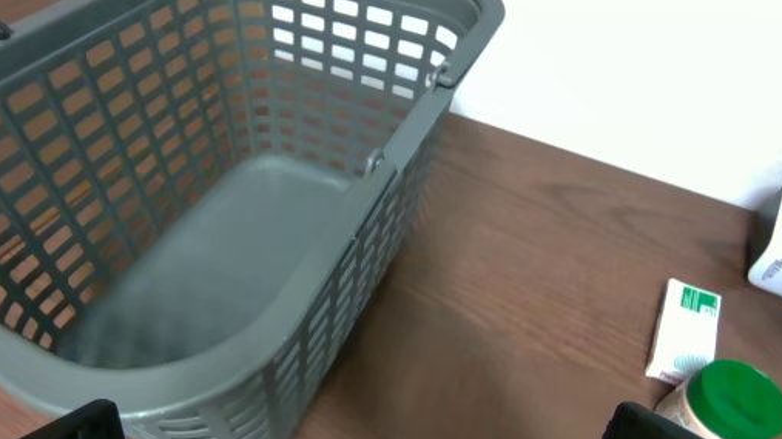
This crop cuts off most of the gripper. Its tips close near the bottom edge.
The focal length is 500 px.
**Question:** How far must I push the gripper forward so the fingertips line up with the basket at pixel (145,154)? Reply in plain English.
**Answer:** About 15.6 inches.

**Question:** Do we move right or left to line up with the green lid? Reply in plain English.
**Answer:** I'd say right.

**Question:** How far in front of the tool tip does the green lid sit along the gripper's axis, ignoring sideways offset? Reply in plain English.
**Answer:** Estimated 9.1 inches.

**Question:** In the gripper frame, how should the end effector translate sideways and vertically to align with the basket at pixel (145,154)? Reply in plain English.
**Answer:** It's 8.1 inches to the left and 2.1 inches down in the gripper's frame.

